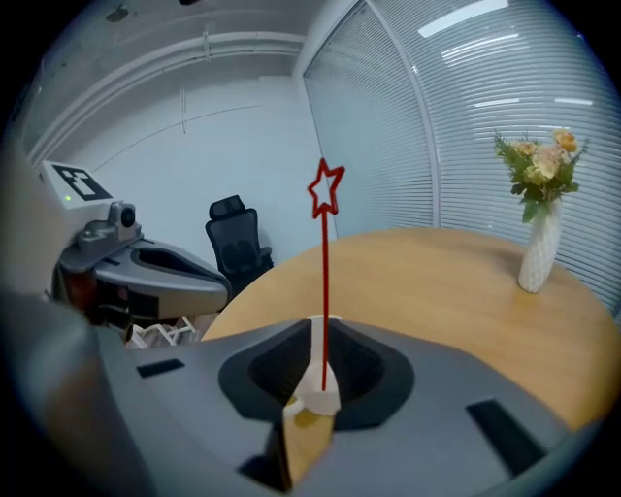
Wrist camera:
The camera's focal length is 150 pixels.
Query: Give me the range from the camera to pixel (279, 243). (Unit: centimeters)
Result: 169.9 cm
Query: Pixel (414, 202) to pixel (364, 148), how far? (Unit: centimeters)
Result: 54.5 cm
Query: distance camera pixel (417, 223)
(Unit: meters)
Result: 0.765 m
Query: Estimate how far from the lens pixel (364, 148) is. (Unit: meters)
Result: 0.922 m
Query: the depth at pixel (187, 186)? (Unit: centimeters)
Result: 120.1 cm
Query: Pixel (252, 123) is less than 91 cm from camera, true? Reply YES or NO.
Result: NO
